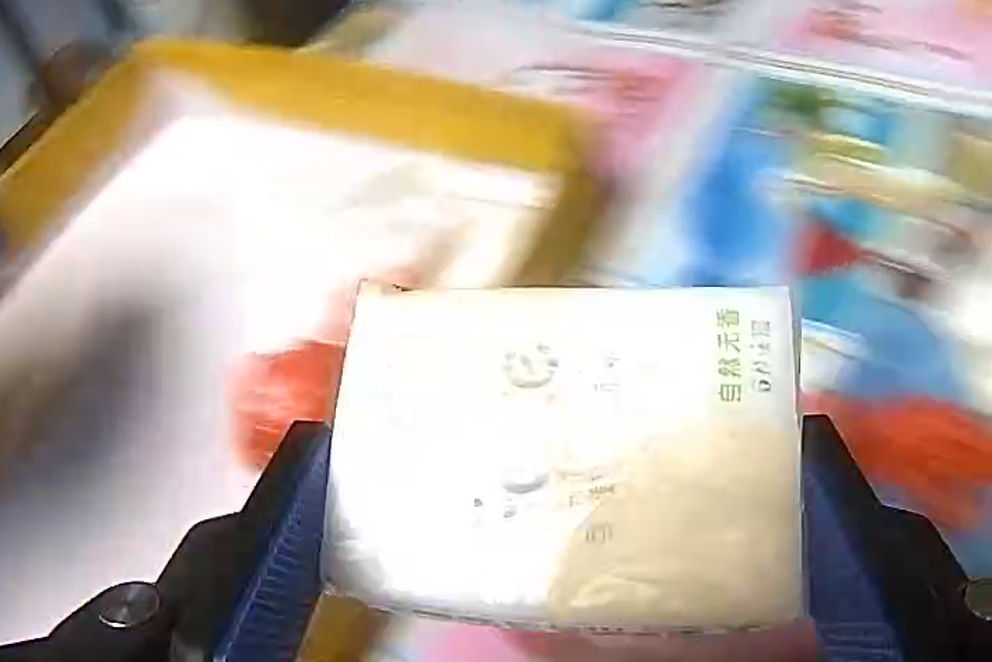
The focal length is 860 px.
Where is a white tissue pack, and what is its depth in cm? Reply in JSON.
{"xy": [570, 459], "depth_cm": 10.7}
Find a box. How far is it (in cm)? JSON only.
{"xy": [325, 95], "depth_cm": 35.0}
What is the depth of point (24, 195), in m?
0.317
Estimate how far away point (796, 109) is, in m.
0.346
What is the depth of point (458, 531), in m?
0.103
